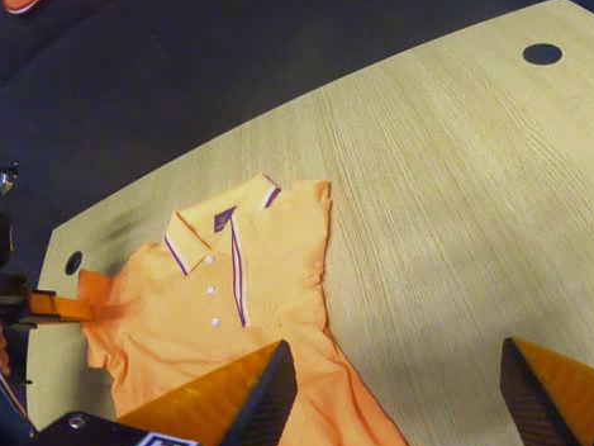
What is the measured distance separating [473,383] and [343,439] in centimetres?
11.4

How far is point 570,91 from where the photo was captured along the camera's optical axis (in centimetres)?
36.1

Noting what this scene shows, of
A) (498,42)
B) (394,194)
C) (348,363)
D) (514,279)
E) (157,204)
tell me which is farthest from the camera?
(157,204)

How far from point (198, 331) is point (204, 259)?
0.335 feet

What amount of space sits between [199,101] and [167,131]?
86mm

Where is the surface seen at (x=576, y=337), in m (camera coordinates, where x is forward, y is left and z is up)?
(0.240, -0.201, -0.106)

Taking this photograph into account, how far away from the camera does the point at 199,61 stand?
0.51 metres

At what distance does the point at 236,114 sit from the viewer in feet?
2.04

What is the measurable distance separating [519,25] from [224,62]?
442mm

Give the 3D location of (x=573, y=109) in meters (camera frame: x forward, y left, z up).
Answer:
(0.349, -0.295, 0.136)

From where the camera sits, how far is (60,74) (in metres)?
0.48

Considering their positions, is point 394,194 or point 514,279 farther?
point 394,194

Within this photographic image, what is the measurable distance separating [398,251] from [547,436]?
292 millimetres

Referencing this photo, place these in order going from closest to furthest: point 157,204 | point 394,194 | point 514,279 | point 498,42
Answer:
point 514,279, point 394,194, point 498,42, point 157,204

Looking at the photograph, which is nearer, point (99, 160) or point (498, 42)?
point (498, 42)

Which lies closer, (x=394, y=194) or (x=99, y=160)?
(x=394, y=194)

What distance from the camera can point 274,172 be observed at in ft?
1.73

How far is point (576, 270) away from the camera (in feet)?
0.88

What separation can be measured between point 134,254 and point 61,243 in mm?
305

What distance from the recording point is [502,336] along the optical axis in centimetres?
27.5

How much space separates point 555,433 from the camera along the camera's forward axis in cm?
7.5

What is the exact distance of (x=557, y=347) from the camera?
0.805ft

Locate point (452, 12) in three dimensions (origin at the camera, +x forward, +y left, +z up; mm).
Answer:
(480, -213, 346)
